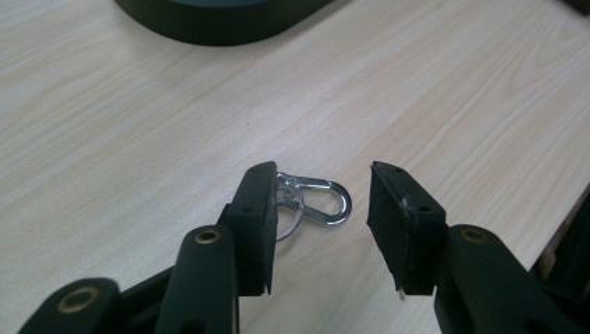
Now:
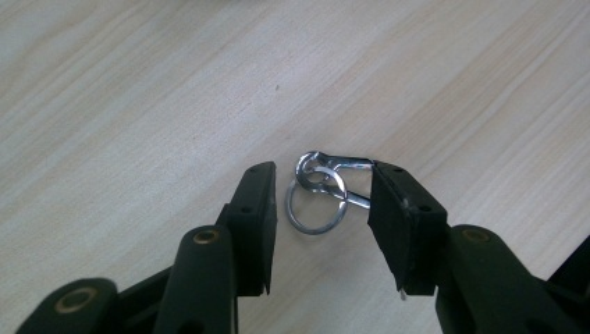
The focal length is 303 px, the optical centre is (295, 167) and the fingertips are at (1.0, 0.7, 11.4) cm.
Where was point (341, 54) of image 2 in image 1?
[302, 100]
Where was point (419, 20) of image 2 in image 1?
[365, 77]
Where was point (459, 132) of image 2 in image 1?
[407, 162]
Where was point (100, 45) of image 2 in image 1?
[105, 89]
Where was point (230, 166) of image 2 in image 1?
[203, 185]
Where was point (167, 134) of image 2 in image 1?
[150, 157]
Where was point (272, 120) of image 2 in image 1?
[242, 149]
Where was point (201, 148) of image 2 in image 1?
[178, 170]
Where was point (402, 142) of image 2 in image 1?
[357, 169]
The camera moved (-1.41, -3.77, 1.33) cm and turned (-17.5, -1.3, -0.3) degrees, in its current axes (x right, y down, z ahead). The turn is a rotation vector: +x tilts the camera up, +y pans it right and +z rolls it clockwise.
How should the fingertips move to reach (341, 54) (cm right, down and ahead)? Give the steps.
Match in image 1: (302, 100)
Lens distortion: small
With the camera's turn undone = (302, 100) rotated by (17.5, 1.3, 0.3) degrees = (311, -8)
Shift in y = -8 - 54 = -62 px
Pixels from centre = -8 - 167 = -175 px
Depth = (focal length × move down - pixels from centre × move ahead) / shift = (303 × (-3.77) - (-175) × 1.33) / (-62) = (-1142.31 - (-232.75)) / (-62) = -909.56 / (-62) = 14.7 cm
Right of the camera = (x - centre x) × depth / focal length = (341 - 295) × 14.7 / 303 = 2.2 cm
Down from the camera = (y - centre y) × depth / focal length = (54 - 167) × 14.7 / 303 = -5.5 cm
From the fingertips = (right, down, depth) - fingertips = (2.2, -5.5, 14.7) - (1.0, 0.7, 11.4) = (1.2, -6.2, 3.3) cm
Would closing now pinch that exact spot? no
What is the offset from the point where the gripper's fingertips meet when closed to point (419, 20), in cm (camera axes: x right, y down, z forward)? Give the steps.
Match in image 1: (365, 77)
Lens distortion: small
With the camera's turn undone = (365, 77) rotated by (17.5, 1.3, 0.3) degrees = (385, -38)
Shift in y = -38 - 20 = -58 px
Pixels from centre = -38 - 167 = -205 px
Depth = (focal length × move down - pixels from centre × move ahead) / shift = (303 × (-3.77) - (-205) × 1.33) / (-58) = (-1142.31 - (-272.65)) / (-58) = -869.66 / (-58) = 15.0 cm
Right of the camera = (x - centre x) × depth / focal length = (419 - 295) × 15.0 / 303 = 6.1 cm
Down from the camera = (y - centre y) × depth / focal length = (20 - 167) × 15.0 / 303 = -7.3 cm
From the fingertips = (right, down, depth) - fingertips = (6.1, -7.3, 15.0) - (1.0, 0.7, 11.4) = (5.1, -8.0, 3.6) cm
Would closing now pinch that exact spot? no
